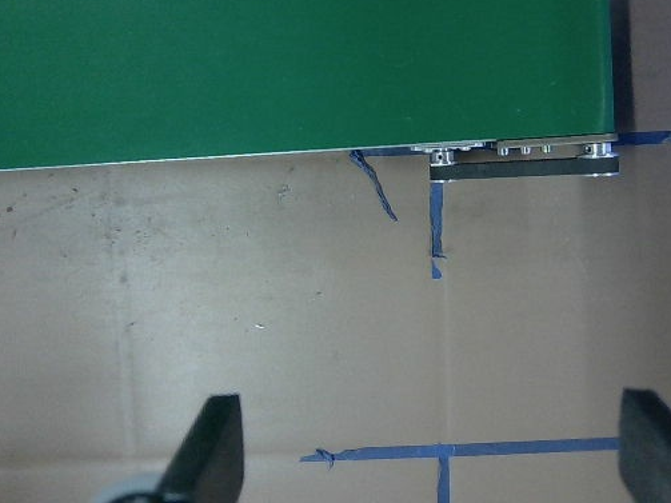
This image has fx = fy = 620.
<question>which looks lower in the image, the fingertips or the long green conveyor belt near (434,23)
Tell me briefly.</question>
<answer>In the image, the fingertips appear lower than the long green conveyor belt near (434,23).</answer>
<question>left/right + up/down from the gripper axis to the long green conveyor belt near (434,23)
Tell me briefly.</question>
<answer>You'd move 2.1 cm right and 13.3 cm up.</answer>
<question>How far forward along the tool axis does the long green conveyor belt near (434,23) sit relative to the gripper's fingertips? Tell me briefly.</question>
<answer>25.5 cm or so.</answer>
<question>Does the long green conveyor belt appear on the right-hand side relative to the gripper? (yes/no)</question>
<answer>Yes.</answer>
